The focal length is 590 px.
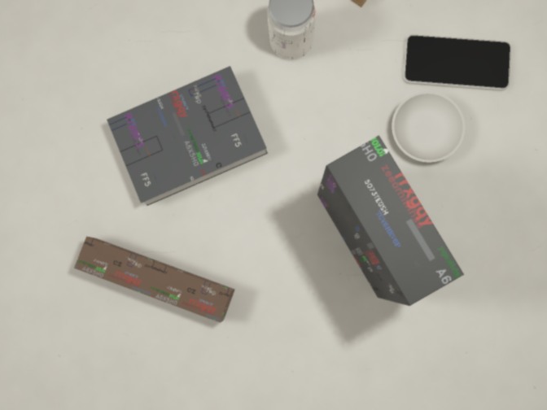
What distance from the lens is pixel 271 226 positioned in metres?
0.800

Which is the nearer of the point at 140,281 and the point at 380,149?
the point at 380,149

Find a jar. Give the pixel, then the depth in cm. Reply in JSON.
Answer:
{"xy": [291, 27], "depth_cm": 72.0}

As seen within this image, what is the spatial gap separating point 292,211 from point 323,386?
0.235 m

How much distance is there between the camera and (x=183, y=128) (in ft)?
2.573

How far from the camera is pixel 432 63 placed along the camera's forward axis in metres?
0.811

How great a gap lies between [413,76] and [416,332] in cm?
34.5

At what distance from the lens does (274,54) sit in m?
0.828

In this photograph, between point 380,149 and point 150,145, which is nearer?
point 380,149

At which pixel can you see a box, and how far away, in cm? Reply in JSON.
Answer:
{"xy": [155, 279], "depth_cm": 75.8}

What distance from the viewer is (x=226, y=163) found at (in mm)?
777

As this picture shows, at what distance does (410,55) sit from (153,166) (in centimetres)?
38.1

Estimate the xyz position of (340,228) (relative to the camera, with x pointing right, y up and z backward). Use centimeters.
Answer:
(8.6, -3.0, -75.4)

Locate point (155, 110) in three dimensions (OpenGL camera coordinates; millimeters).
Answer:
(-157, 127, -789)

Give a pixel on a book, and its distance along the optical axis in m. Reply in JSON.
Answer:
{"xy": [187, 136], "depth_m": 0.783}

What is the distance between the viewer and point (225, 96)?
78.8cm

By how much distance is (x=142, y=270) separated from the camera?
0.759m

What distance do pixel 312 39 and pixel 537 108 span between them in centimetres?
32.0

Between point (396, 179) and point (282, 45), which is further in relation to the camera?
point (282, 45)

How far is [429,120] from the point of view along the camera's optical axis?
806 millimetres
